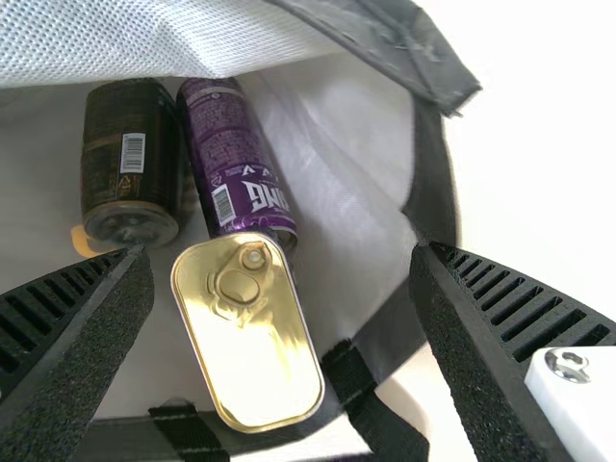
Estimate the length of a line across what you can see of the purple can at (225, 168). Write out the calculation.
True size ≈ 5.3 cm
Opposite edges: (195, 176), (269, 157)
Size in the image = √((269 − 195)² + (176 − 157)²) = 76 px
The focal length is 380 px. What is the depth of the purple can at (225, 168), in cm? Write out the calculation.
Distance from the camera = focal length × true size / size in the image = 380 × 5.3 / 76 = 26.5 cm
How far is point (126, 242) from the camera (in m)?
0.275
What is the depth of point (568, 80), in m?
0.262
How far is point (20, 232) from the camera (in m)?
0.291
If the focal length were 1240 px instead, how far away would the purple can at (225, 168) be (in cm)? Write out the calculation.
Distance from the camera = focal length × true size / size in the image = 1240 × 5.3 / 76 = 86.5 cm
